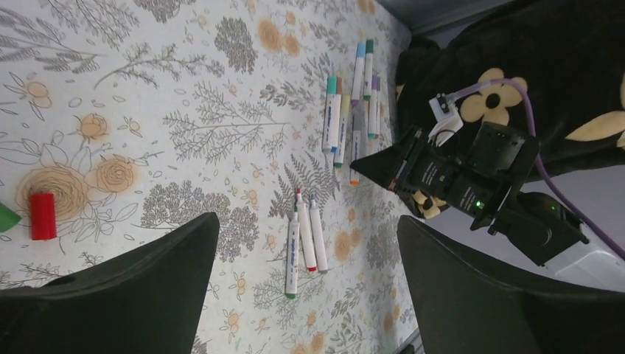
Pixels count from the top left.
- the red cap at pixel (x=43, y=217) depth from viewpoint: 0.205 m.
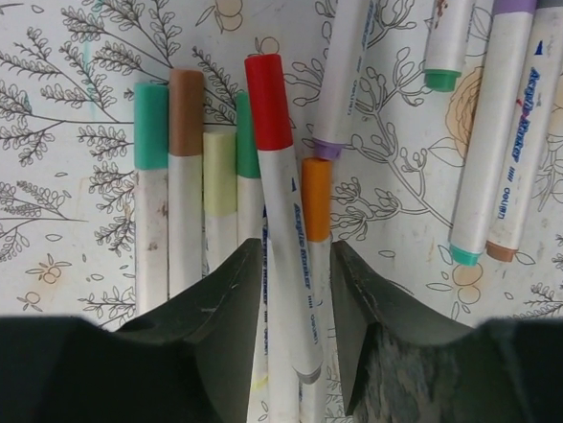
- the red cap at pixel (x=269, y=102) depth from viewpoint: 0.134 m.
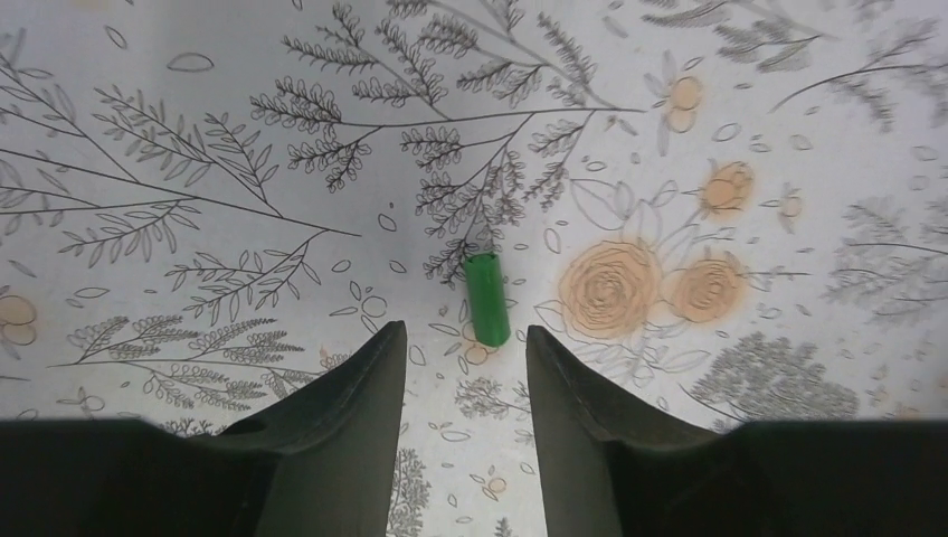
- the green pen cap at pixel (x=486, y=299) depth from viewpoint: 0.161 m.
